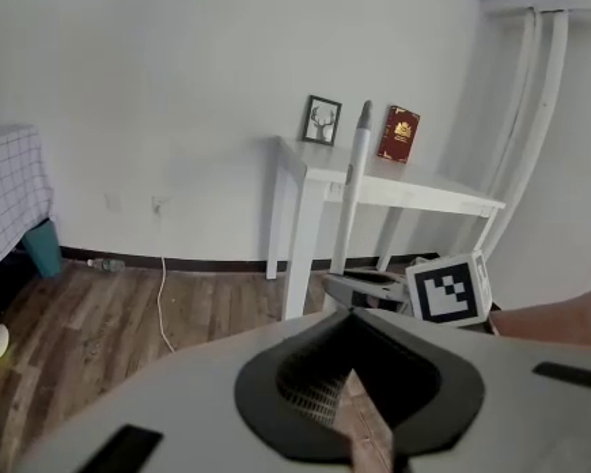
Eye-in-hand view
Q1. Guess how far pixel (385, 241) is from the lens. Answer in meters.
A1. around 1.250 m

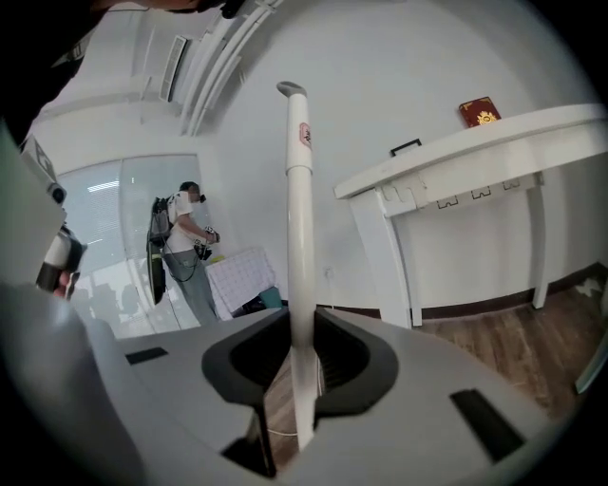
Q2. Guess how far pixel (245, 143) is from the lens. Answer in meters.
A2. around 1.257 m

